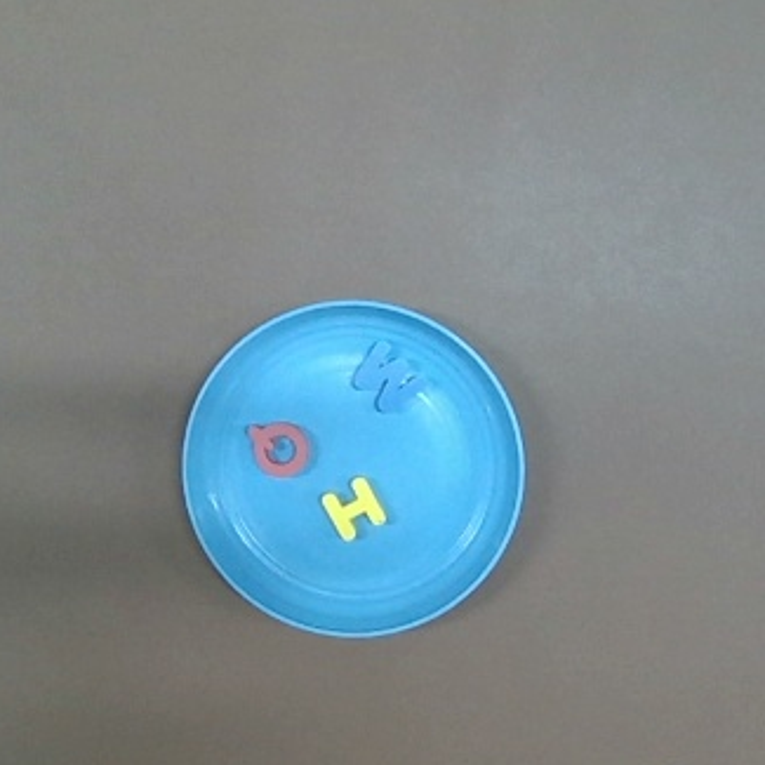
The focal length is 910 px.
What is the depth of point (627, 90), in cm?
51.8
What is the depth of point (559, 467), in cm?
55.1
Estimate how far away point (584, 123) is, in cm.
52.1
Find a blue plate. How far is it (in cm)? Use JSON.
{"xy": [354, 450], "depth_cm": 54.4}
